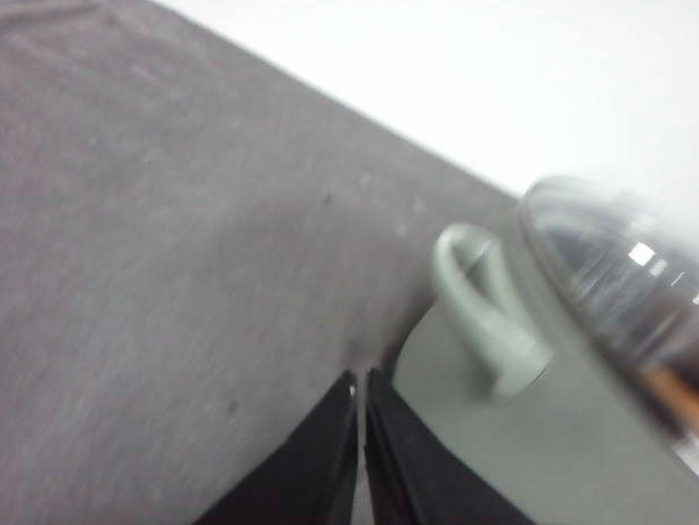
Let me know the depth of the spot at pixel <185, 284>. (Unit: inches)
About 12.5 inches

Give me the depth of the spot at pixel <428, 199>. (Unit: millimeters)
About 602 millimeters

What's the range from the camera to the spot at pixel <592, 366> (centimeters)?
About 17.2 centimeters

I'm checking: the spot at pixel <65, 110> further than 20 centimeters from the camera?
Yes

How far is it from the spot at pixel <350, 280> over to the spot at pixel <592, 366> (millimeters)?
About 242 millimeters

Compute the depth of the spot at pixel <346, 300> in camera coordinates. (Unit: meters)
About 0.377 meters

